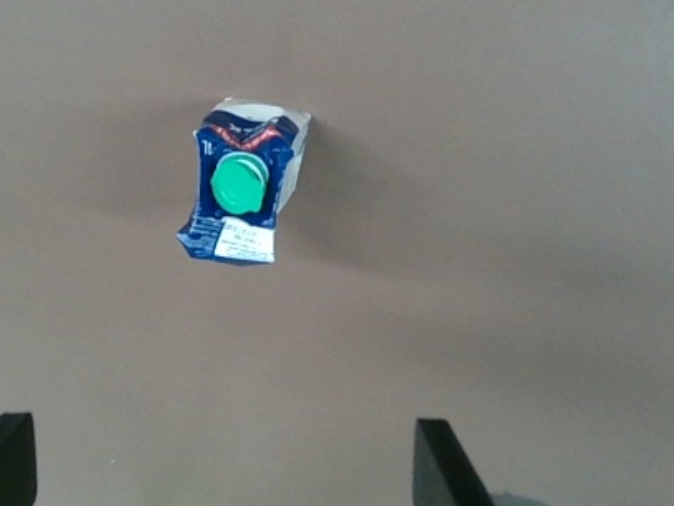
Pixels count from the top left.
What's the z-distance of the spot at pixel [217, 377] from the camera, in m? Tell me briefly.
The camera is separated from the spot at pixel [217, 377] by 0.635 m.
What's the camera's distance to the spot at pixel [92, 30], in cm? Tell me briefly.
Looking through the camera, the spot at pixel [92, 30] is about 52.1 cm away.
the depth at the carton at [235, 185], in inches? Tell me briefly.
From the lens, the carton at [235, 185] is about 14.2 in away.
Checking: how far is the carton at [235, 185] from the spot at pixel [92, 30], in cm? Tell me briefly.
From the carton at [235, 185] to the spot at pixel [92, 30] it is 26.7 cm.
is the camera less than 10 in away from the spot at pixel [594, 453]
nope
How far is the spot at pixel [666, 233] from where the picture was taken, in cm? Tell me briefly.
The camera sees the spot at pixel [666, 233] at a depth of 58.6 cm.
